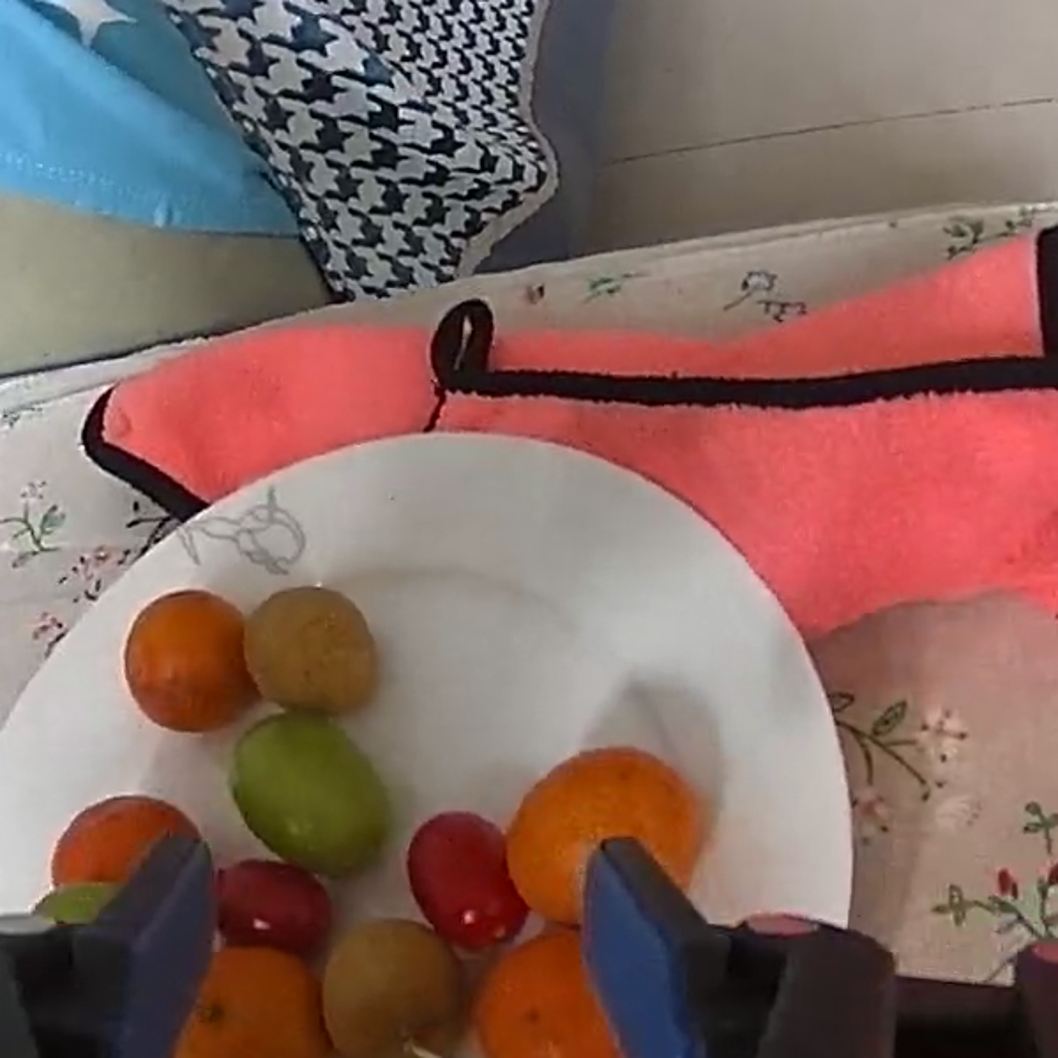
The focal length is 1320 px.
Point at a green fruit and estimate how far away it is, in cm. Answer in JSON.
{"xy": [306, 792], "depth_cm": 25.1}
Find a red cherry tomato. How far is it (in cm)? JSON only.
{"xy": [463, 887], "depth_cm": 22.9}
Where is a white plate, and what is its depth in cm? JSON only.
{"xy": [551, 608], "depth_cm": 26.6}
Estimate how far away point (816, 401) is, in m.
0.23
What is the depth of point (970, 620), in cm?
24.6
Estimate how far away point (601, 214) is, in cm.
83.8
